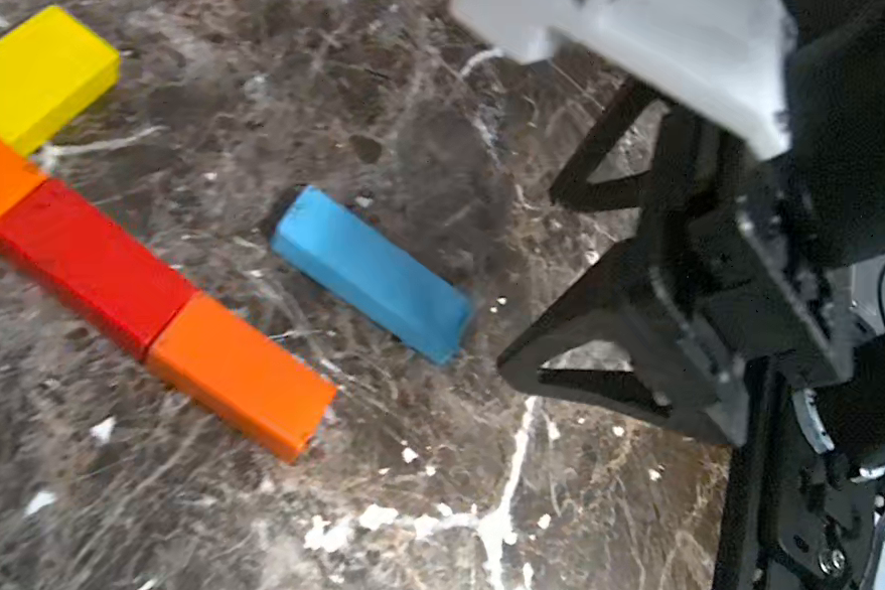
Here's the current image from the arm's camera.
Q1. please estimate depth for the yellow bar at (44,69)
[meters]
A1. 0.250 m

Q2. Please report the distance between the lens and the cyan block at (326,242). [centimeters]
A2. 27.8 cm

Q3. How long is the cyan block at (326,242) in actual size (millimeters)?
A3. 86 mm

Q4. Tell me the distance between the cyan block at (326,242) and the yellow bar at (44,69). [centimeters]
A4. 11.6 cm

